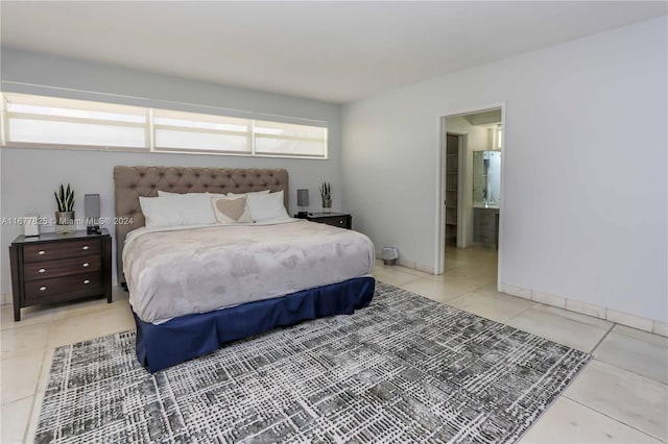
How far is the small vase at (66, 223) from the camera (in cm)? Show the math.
Opposite edges: (65, 211), (65, 233)
True span: about 22.1 cm
Apparent span = 233 - 211 = 22 px
Focal length: about 350 px
Depth = focal length * true span / apparent span = 350 * 22.1 / 22 = 351.6 cm
